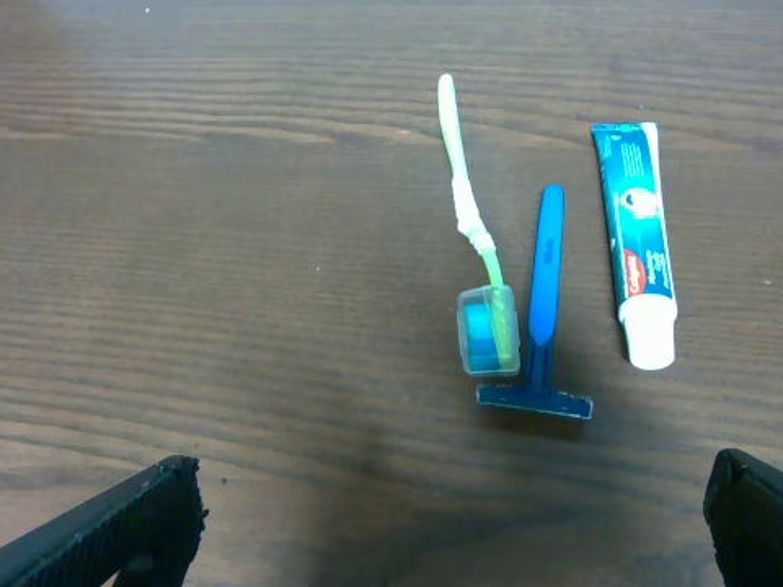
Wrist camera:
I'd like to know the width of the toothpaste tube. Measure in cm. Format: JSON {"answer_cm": 2.1}
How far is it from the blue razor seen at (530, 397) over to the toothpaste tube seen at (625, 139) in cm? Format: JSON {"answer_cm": 14.1}
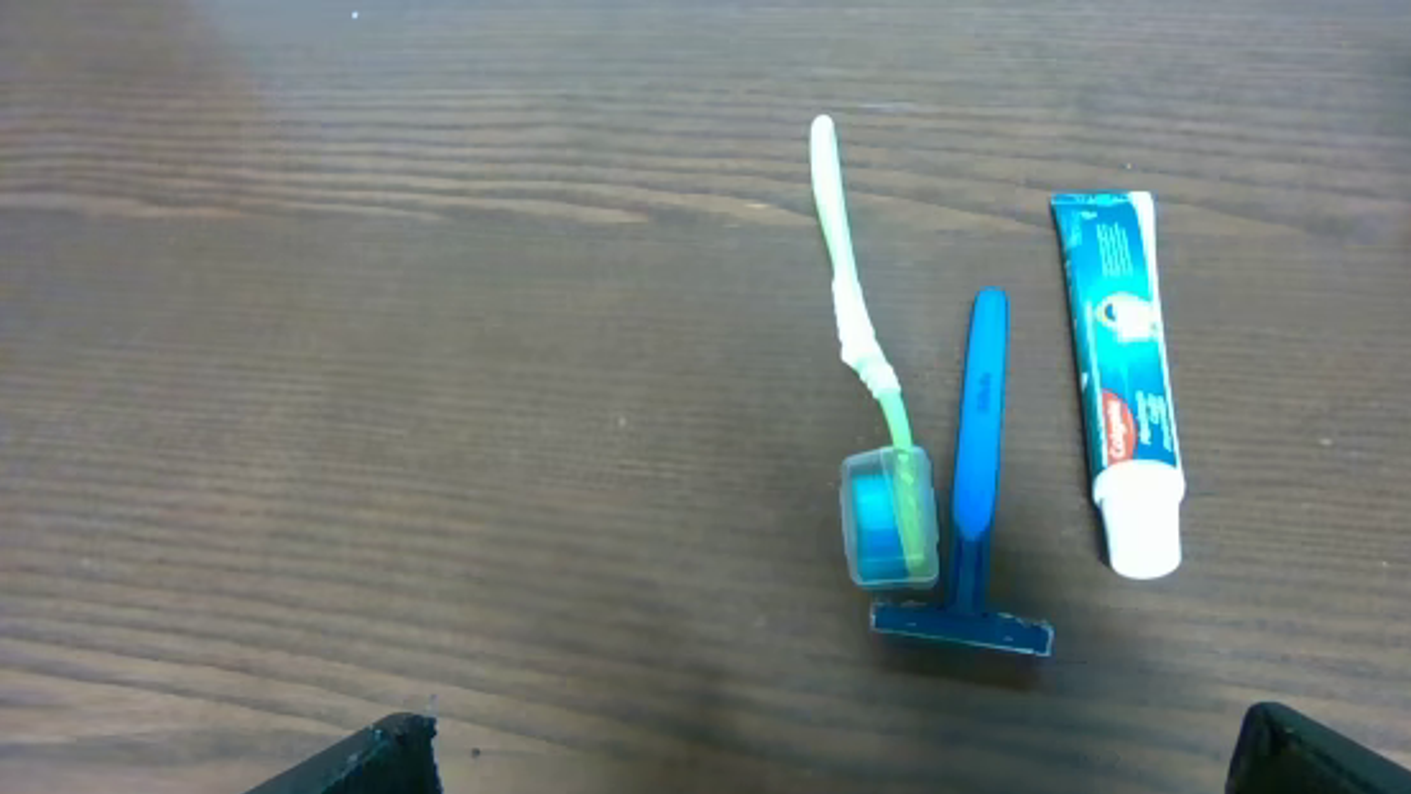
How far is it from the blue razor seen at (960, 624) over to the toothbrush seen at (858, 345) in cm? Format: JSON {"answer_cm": 9.5}
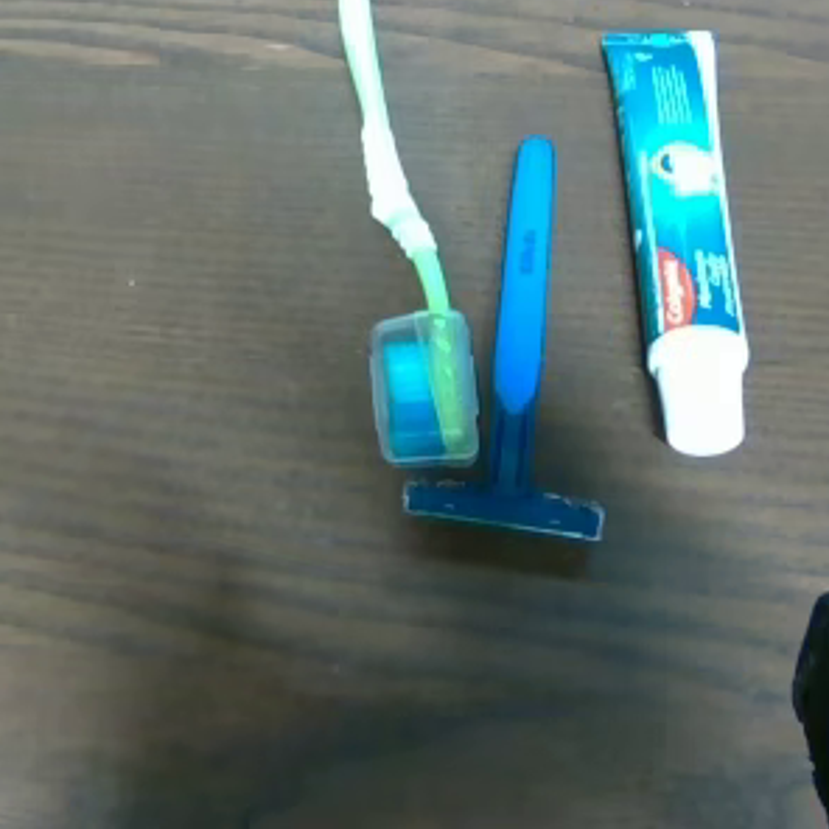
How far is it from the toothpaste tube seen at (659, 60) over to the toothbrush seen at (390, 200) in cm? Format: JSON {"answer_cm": 8.7}
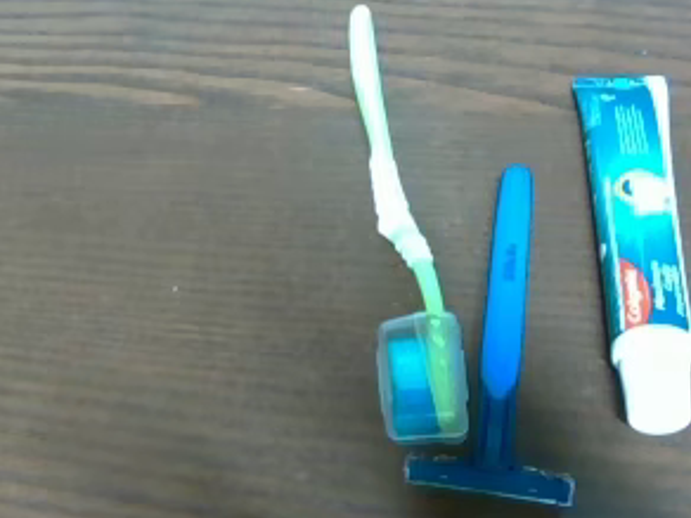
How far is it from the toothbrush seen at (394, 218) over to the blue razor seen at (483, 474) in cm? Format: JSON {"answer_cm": 9.4}
